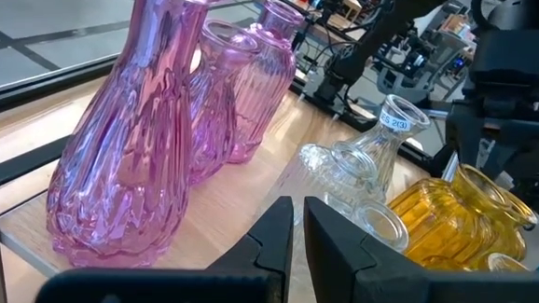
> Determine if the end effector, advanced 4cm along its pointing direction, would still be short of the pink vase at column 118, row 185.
no
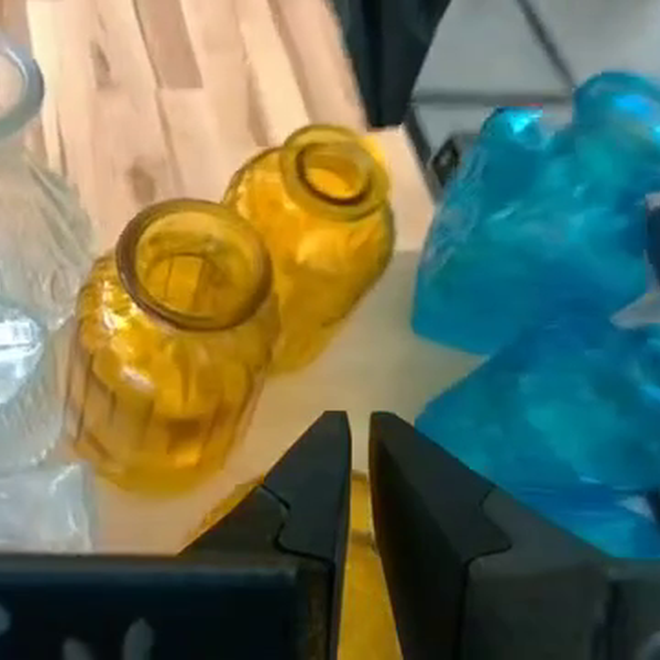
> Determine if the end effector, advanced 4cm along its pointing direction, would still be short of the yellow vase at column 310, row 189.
yes
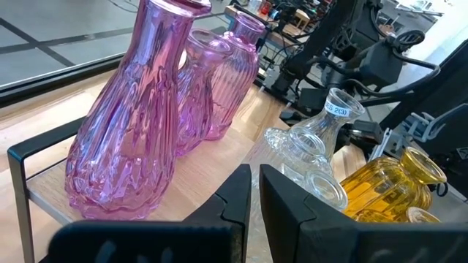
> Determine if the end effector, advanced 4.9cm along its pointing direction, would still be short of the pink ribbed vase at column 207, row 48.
yes
